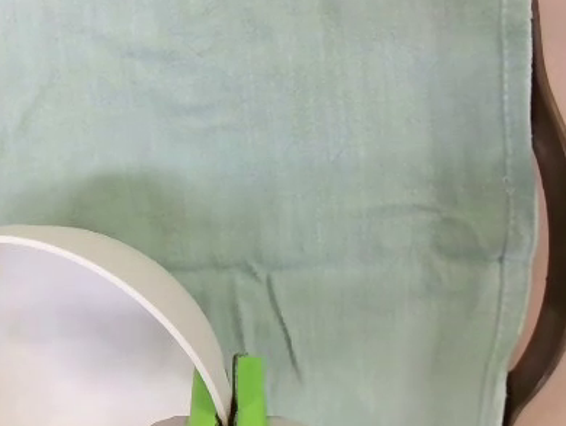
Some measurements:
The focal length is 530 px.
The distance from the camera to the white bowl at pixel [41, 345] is 6 in.
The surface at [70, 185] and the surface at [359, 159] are 4 in apart.
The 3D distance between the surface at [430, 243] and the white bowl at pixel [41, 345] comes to 5 in.
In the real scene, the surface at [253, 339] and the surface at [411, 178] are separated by 3 in, point to point.
